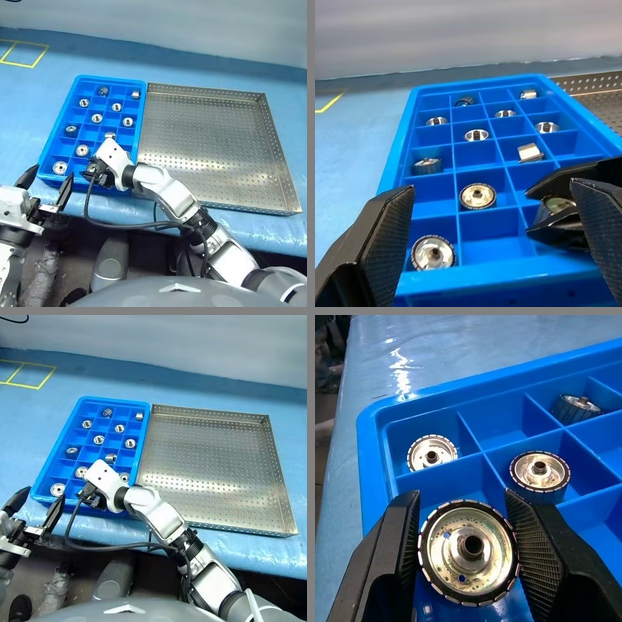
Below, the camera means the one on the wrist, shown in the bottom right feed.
Measure the width of the roller at (468,551) from the image.
0.036 m
